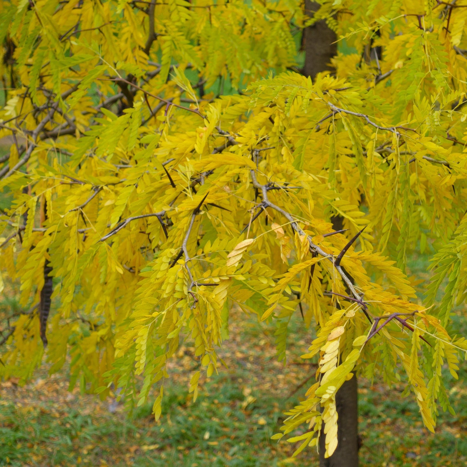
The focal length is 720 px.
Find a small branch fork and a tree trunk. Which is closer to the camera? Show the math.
Small branch fork: pixel (310, 241), depth: about 114.2 cm
Tree trunk: pixel (349, 389), depth: about 245.1 cm
Compare the depths: 114.2 < 245.1
Answer: small branch fork
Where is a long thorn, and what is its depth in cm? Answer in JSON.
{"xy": [347, 248], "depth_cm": 104.7}
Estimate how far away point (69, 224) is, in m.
1.538
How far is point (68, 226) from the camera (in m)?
1.561
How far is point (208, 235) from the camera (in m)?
1.400
